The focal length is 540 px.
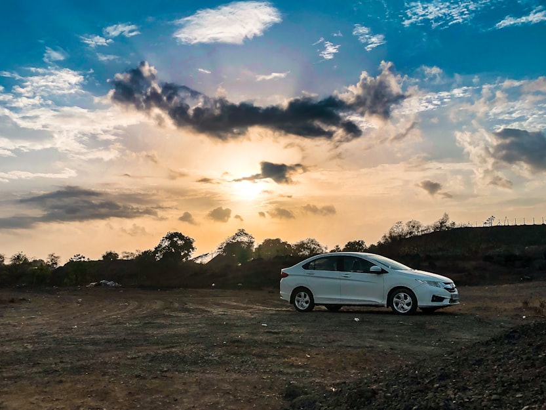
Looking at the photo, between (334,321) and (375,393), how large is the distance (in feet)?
25.6

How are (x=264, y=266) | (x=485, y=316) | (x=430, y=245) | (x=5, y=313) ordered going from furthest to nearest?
1. (x=430, y=245)
2. (x=264, y=266)
3. (x=5, y=313)
4. (x=485, y=316)

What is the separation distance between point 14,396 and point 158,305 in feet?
46.0

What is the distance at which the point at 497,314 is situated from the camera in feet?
47.5

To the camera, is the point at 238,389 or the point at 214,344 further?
the point at 214,344

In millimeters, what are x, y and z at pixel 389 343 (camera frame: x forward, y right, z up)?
(10121, 2182, -2594)

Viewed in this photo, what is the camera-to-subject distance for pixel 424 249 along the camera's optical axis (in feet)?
173

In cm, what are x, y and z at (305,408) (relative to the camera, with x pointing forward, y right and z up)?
(598, 36, -226)

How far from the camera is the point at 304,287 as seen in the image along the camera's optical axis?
53.1 feet

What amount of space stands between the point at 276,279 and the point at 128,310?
19863 millimetres

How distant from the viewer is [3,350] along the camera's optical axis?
9.68 metres

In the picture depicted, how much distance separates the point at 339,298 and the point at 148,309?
6796 mm

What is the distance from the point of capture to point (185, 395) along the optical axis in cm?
657

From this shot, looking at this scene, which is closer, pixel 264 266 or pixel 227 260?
pixel 264 266

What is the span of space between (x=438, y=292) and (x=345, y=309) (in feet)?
12.2

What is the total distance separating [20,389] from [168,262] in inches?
1934

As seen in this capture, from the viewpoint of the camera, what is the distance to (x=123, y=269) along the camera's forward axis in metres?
57.5

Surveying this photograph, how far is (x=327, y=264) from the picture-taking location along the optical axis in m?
16.0

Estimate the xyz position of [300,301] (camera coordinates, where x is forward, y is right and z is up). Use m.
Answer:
(16.21, 0.83, -2.91)

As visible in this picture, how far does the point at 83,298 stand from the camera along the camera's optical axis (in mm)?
25877

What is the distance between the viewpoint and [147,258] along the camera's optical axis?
5728 centimetres

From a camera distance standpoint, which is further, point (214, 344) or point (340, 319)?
point (340, 319)

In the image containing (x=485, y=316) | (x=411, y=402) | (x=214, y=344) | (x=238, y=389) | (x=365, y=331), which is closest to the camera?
(x=411, y=402)
